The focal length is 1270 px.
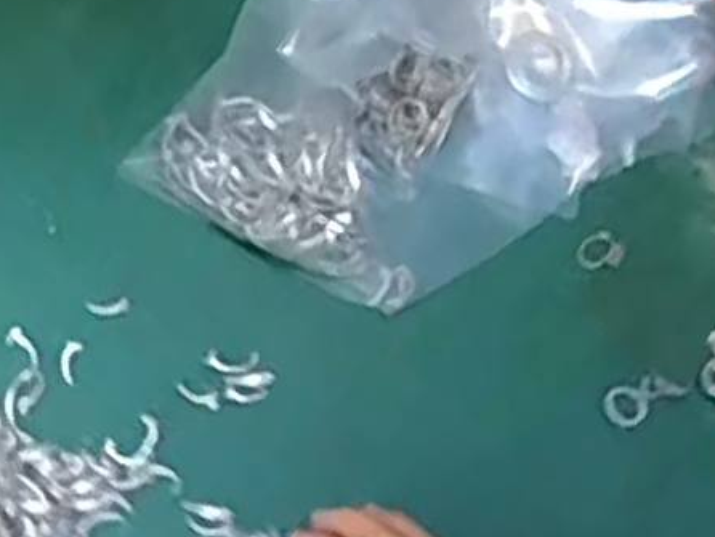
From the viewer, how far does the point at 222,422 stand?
0.572m

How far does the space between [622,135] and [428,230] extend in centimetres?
12.6

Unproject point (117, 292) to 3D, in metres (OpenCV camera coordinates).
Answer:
(-0.113, 0.011, 0.597)

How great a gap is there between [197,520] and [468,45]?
0.273 metres

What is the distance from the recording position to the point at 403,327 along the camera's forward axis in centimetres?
60.3

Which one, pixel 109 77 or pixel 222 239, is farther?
pixel 109 77

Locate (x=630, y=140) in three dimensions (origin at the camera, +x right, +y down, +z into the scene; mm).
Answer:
(143, -67, 666)

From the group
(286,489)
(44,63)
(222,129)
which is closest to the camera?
(286,489)

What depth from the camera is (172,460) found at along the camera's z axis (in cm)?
56.0

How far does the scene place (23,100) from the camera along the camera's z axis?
2.176ft

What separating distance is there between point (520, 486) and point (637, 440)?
0.205ft

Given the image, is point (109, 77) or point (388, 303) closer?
point (388, 303)

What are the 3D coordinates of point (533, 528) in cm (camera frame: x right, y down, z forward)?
(7.6, 11.2, 56.2)

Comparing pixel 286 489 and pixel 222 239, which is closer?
pixel 286 489

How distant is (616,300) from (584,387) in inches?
2.09

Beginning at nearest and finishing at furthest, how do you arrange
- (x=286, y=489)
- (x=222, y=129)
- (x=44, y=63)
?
(x=286, y=489) → (x=222, y=129) → (x=44, y=63)

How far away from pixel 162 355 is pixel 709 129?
31.6 cm

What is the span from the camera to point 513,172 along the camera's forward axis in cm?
66.6

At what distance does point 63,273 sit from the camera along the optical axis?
601 millimetres

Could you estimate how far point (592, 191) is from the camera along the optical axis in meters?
0.655

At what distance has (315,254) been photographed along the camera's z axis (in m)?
0.599

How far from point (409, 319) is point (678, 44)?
21.5cm

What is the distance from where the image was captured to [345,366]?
590mm
